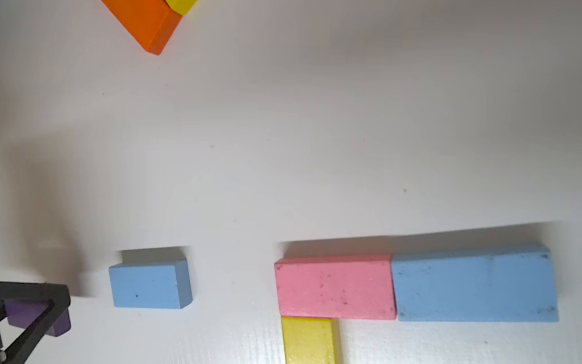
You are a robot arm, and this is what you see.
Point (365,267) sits 19.9 cm from the camera.
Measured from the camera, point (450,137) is 20.5 cm away.
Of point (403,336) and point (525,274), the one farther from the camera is point (403,336).
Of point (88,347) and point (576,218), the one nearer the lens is point (576,218).
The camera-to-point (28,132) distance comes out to 28.4 cm.
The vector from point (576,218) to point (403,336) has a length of 8.7 cm.
